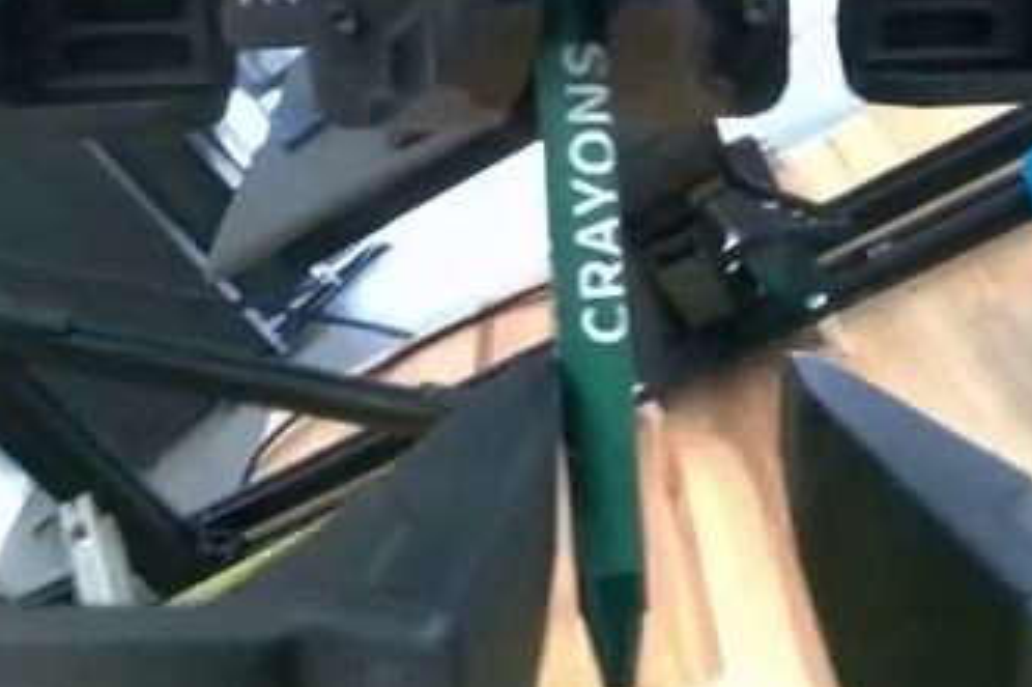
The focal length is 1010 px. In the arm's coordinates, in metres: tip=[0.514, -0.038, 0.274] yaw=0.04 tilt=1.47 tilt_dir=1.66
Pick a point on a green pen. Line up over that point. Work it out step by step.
Green pen: at (592, 334)
Where the gripper would land: below the picture
Gap right in the picture ≈ -0.006 m
Gap up in the picture ≈ 0.003 m
Picture right, in the arm's axes = (cos(yaw), sin(yaw)) = (cos(0.04), sin(0.04)) = (0.999, 0.040)
Picture up, in the arm's axes = (-sin(yaw), cos(yaw)) = (-0.040, 0.999)
Move = gap right * picture right + gap up * picture up = -0.006 * (0.999, 0.040) + 0.003 * (-0.040, 0.999) = (-0.006, 0.003) m
Goal = tip + move = (0.514, -0.038) + (-0.006, 0.003) = (0.508, -0.035) m
Length of the move = sqrt((-0.006)^2 + 0.003^2) = 0.007 m
Lined up before the move (within 0.02 m)? 0.007 < 0.02, so yes
